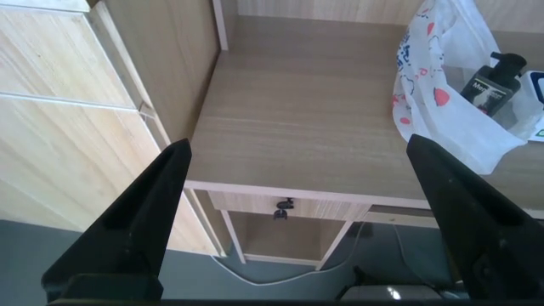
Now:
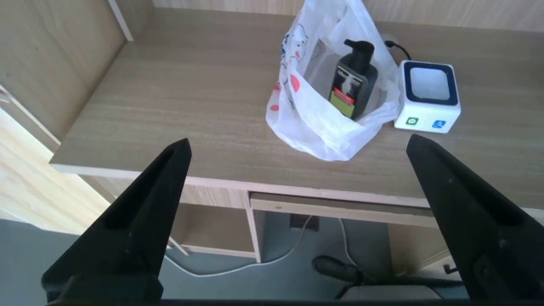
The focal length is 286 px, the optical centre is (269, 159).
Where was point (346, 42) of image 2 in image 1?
[492, 54]
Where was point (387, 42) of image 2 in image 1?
hidden
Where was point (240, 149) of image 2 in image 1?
[373, 163]
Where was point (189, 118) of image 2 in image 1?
[310, 131]
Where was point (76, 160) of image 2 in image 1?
[207, 176]
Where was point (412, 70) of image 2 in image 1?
[539, 80]
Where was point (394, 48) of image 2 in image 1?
hidden
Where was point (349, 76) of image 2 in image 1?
[489, 88]
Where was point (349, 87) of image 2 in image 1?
[486, 99]
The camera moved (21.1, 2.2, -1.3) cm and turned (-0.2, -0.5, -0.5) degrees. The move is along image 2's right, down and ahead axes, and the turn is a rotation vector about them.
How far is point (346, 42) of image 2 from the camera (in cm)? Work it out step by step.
Match in image 1: (492, 54)
Lens distortion: small
Without the rotation = (492, 54) rotated by (0.2, 0.5, 0.5) degrees = (497, 54)
Disparity in x = 497 - 346 = 151 px
Pixels from centre = 497 - 269 = 228 px
Depth = (focal length * move right - pixels from centre * move ahead) / disparity = (286 * 21.1 - 228 * (-1.3)) / 151 = (6034.6 - (-296.4)) / 151 = 6331 / 151 = 41.9 cm
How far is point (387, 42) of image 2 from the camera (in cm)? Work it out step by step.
Match in image 1: hidden, so can't triangulate
Depth by eye ~ 61.7 cm
